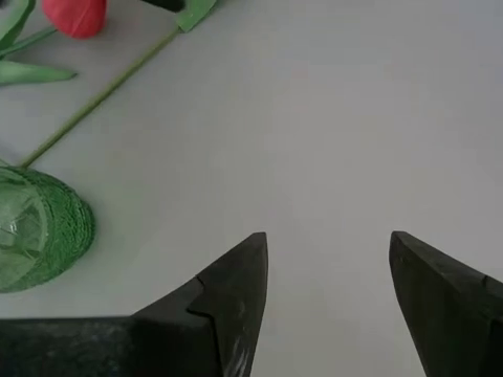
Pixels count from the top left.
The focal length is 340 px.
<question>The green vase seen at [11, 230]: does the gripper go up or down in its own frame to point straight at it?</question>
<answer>down</answer>
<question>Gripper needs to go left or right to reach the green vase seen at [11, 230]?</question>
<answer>left</answer>
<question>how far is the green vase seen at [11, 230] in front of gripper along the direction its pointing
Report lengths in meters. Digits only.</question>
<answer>0.057</answer>
